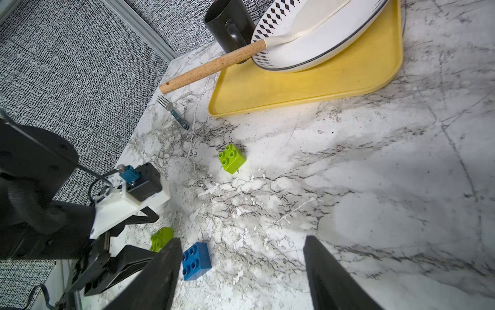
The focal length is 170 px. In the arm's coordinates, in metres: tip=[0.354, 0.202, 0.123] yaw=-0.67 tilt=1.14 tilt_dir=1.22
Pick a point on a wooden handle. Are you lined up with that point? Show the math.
Wooden handle: pixel (241, 54)
Where the gripper would land if it went straight down: (306, 260)
Error right in the image: about -0.032 m
Error up in the image: about 0.269 m
Image right, in the arm's axes = (cos(yaw), sin(yaw)) = (cos(-0.67), sin(-0.67)) = (0.784, -0.621)
Image up, in the arm's axes = (-sin(yaw), cos(yaw)) = (0.621, 0.784)
Move = error right * image right + error up * image up = -0.032 * (0.784, -0.621) + 0.269 * (0.621, 0.784) = (0.142, 0.231) m
New position = tip + move = (0.354, 0.202) + (0.142, 0.231) = (0.496, 0.433) m
Distance to move = sqrt(0.142^2 + 0.231^2) = 0.271 m
Lined up (within 0.02 m)? 0.271 >= 0.02, so no
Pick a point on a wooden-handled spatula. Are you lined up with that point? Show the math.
Wooden-handled spatula: pixel (317, 11)
Where the gripper would land if it went straight down: (306, 260)
Error right in the image: about 0.092 m
Error up in the image: about 0.329 m
Image right, in the arm's axes = (cos(yaw), sin(yaw)) = (cos(-0.67), sin(-0.67)) = (0.784, -0.621)
Image up, in the arm's axes = (-sin(yaw), cos(yaw)) = (0.621, 0.784)
Move = error right * image right + error up * image up = 0.092 * (0.784, -0.621) + 0.329 * (0.621, 0.784) = (0.276, 0.201) m
New position = tip + move = (0.354, 0.202) + (0.276, 0.201) = (0.630, 0.403) m
Distance to move = sqrt(0.276^2 + 0.201^2) = 0.341 m
Lined up (within 0.02 m)? 0.341 >= 0.02, so no
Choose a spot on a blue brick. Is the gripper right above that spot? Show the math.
Blue brick: pixel (196, 264)
Where the gripper would land if it went straight down: (306, 260)
Error right in the image: about -0.138 m
Error up in the image: about -0.002 m
Image right, in the arm's axes = (cos(yaw), sin(yaw)) = (cos(-0.67), sin(-0.67)) = (0.784, -0.621)
Image up, in the arm's axes = (-sin(yaw), cos(yaw)) = (0.621, 0.784)
Move = error right * image right + error up * image up = -0.138 * (0.784, -0.621) + (-0.002) * (0.621, 0.784) = (-0.109, 0.084) m
New position = tip + move = (0.354, 0.202) + (-0.109, 0.084) = (0.245, 0.286) m
Distance to move = sqrt((-0.109)^2 + 0.084^2) = 0.138 m
Lined up (within 0.02 m)? 0.138 >= 0.02, so no
